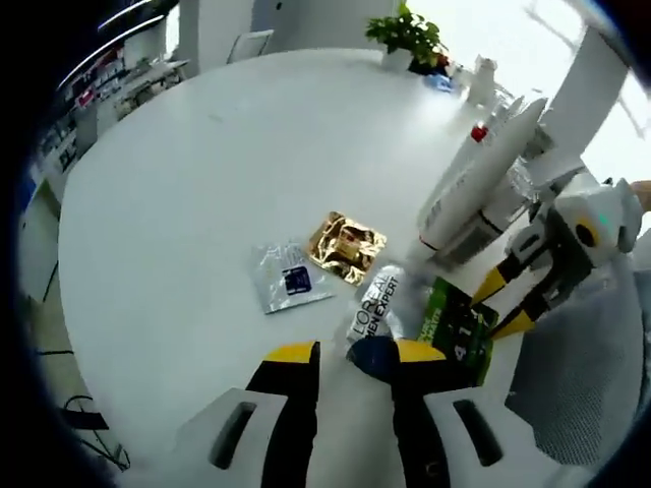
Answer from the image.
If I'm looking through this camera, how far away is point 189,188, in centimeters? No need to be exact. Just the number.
21

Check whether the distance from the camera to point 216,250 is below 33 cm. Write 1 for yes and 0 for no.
1

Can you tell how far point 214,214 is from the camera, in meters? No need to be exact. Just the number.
0.20

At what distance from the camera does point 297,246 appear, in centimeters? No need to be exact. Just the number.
19

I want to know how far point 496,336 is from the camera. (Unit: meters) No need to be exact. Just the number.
0.16

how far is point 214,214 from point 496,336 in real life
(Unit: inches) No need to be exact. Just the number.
13

